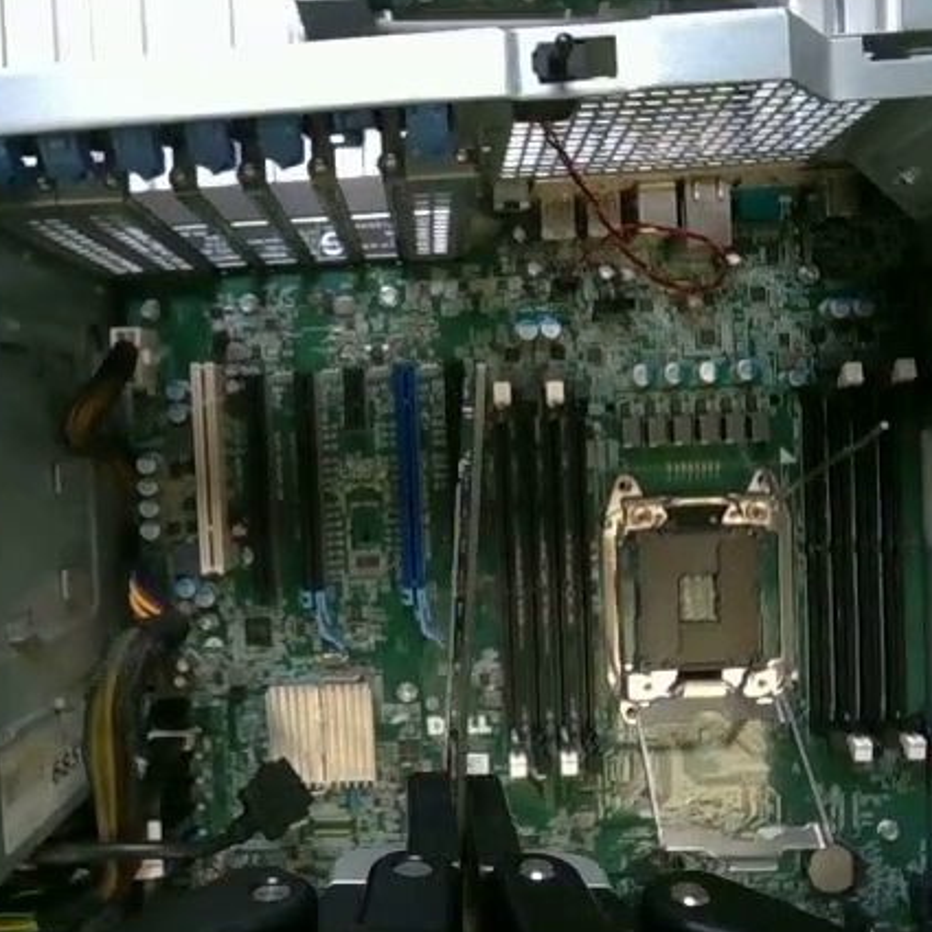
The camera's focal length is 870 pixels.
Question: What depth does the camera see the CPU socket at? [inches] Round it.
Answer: 14 inches

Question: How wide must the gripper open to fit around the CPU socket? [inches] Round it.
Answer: 3 inches

